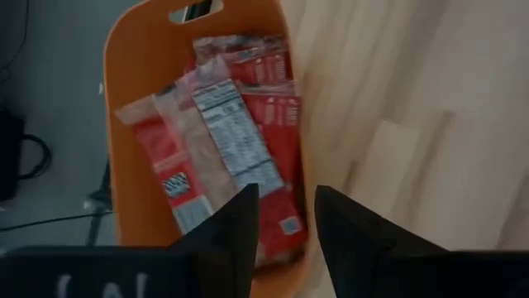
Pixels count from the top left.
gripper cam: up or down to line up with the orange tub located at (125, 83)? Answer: Up
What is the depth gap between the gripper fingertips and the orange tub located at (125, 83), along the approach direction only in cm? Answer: 17.4cm
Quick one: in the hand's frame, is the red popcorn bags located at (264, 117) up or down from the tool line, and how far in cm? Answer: Up 0.4cm
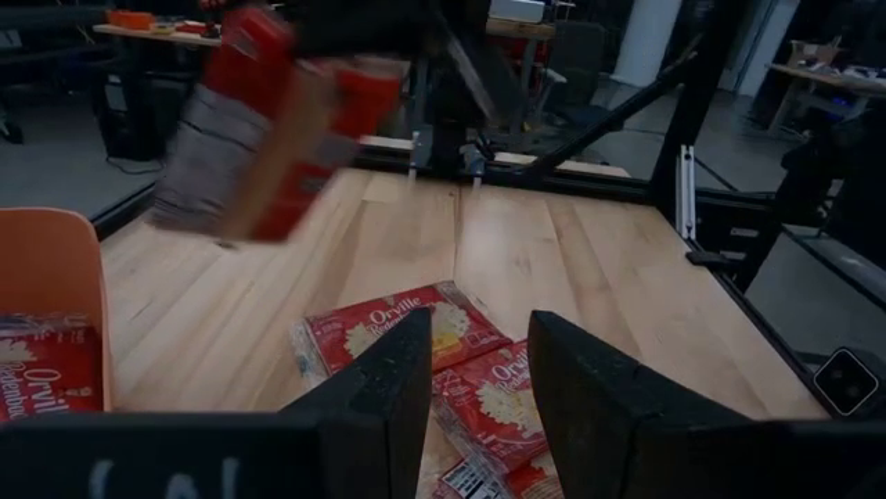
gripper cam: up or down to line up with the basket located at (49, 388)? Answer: Down
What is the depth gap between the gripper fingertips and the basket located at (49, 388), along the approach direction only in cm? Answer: 13.6cm
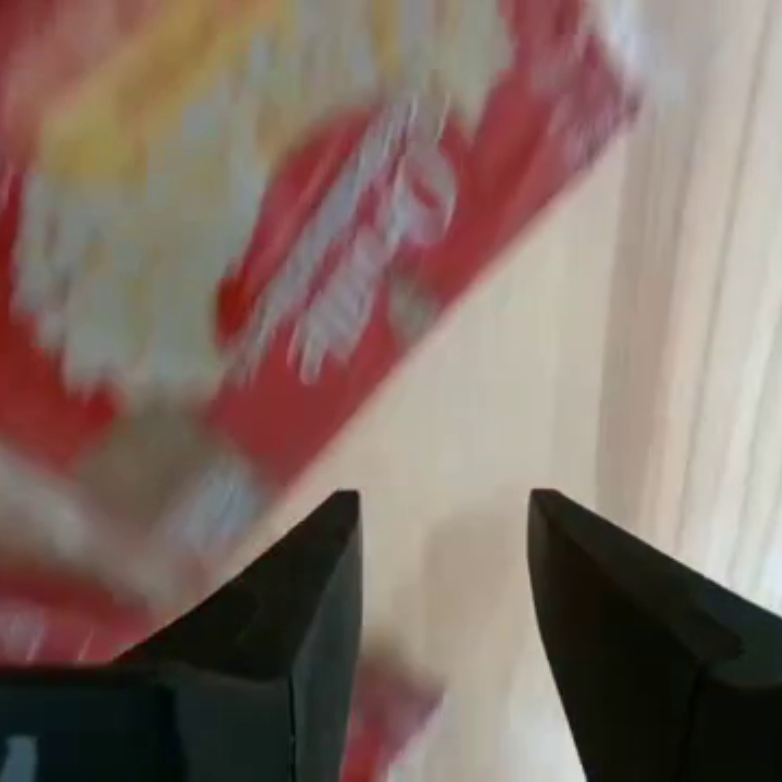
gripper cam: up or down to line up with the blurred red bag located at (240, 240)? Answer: Up
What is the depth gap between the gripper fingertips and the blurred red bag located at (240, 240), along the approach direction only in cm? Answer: 4.8cm
